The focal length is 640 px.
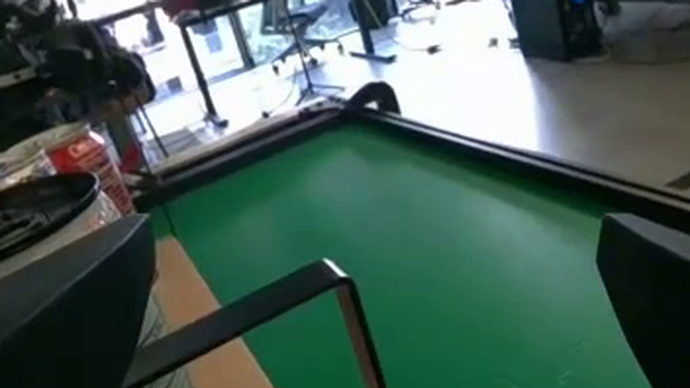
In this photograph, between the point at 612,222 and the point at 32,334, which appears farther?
the point at 612,222

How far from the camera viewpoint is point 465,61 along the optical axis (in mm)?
3856

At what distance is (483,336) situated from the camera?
408 millimetres

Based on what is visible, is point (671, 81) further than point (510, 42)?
No

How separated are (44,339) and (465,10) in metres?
4.532

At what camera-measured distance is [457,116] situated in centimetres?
305.9

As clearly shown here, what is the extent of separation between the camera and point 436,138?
0.724m

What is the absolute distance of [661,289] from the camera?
93 mm

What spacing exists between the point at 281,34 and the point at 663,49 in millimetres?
2294

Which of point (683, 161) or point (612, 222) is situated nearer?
point (612, 222)

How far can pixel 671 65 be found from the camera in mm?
2906

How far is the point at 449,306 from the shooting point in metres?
0.446

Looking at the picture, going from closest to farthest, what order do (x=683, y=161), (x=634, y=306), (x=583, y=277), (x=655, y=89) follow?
(x=634, y=306)
(x=583, y=277)
(x=683, y=161)
(x=655, y=89)

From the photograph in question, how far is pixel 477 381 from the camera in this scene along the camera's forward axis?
1.221 feet

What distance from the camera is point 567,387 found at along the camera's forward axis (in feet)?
1.141

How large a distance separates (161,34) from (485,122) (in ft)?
7.221

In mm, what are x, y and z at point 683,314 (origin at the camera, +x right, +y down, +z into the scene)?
(46, 16, 88)

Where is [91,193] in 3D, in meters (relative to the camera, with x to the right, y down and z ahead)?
(-0.066, 0.000, 0.164)

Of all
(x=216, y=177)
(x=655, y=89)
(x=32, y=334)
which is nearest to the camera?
(x=32, y=334)

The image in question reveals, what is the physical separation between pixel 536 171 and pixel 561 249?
0.424ft

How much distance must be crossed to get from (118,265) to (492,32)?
4.257 metres

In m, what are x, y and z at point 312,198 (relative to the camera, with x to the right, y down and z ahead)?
(-0.035, 0.004, 0.694)

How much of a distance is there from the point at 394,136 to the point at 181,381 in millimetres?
637
